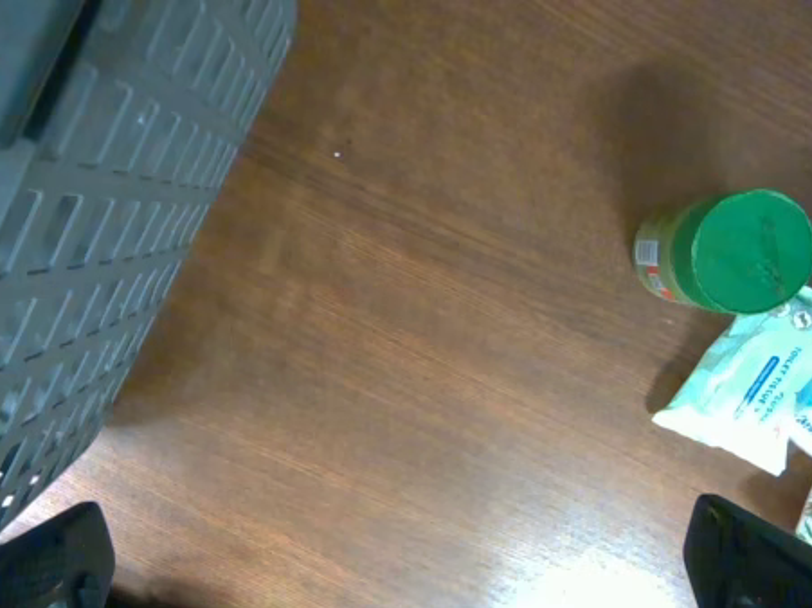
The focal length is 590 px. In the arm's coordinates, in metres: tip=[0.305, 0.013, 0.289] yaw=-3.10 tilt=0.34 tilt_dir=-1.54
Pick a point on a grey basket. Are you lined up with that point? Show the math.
Grey basket: pixel (47, 243)
Spot straight below the gripper: (401, 325)
Offset right in the image ~ -0.106 m
Offset up in the image ~ 0.048 m
Image right, in the arm's axes = (cos(yaw), sin(yaw)) = (cos(-3.10), sin(-3.10)) = (-0.999, -0.042)
Image up, in the arm's axes = (-sin(yaw), cos(yaw)) = (0.042, -0.999)
Move = offset right * image right + offset up * image up = -0.106 * (-0.999, -0.042) + 0.048 * (0.042, -0.999) = (0.108, -0.044) m
Goal = tip + move = (0.305, 0.013) + (0.108, -0.044) = (0.413, -0.031) m
Distance to move = sqrt(0.108**2 + (-0.044)**2) = 0.117 m
Lined up (within 0.02 m)? 0.117 >= 0.02, so no
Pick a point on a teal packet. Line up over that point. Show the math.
Teal packet: pixel (780, 344)
Spot straight below the gripper: (401, 325)
Offset right in the image ~ 0.228 m
Offset up in the image ~ -0.003 m
Image right, in the arm's axes = (cos(yaw), sin(yaw)) = (cos(-3.10), sin(-3.10)) = (-0.999, -0.042)
Image up, in the arm's axes = (-sin(yaw), cos(yaw)) = (0.042, -0.999)
Move = offset right * image right + offset up * image up = 0.228 * (-0.999, -0.042) + (-0.003) * (0.042, -0.999) = (-0.228, -0.007) m
Goal = tip + move = (0.305, 0.013) + (-0.228, -0.007) = (0.077, 0.006) m
Distance to move = sqrt((-0.228)**2 + (-0.007)**2) = 0.228 m
Lined up before moving (within 0.02 m)? 0.228 >= 0.02, so no
